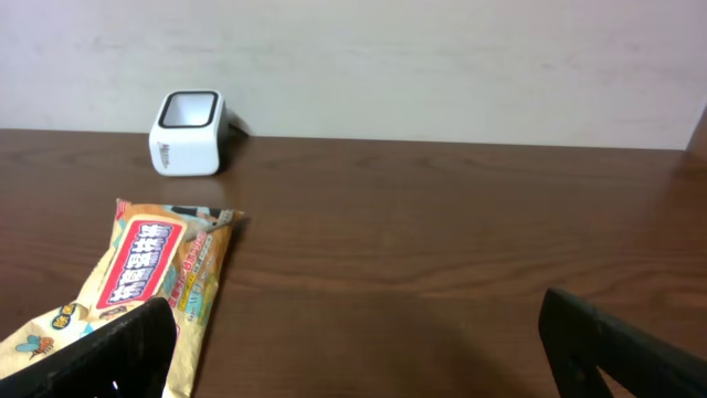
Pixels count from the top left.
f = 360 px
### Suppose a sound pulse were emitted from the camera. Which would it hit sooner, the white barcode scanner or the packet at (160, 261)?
The packet

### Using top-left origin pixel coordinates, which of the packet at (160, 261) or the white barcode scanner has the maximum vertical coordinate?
The packet

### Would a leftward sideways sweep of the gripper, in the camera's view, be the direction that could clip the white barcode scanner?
Yes

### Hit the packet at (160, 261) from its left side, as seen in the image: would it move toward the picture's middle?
Yes

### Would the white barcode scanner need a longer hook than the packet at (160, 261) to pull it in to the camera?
Yes

